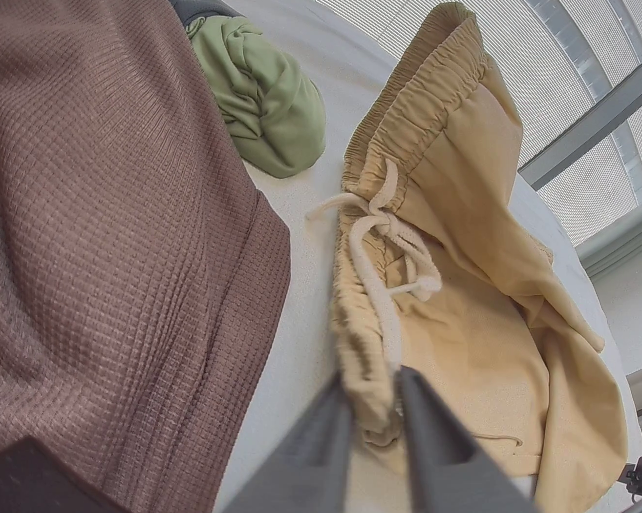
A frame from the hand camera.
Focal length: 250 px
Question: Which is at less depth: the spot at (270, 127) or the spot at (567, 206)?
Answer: the spot at (270, 127)

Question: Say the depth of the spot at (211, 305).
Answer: 8.9 centimetres

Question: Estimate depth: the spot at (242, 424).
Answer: 8.3 centimetres

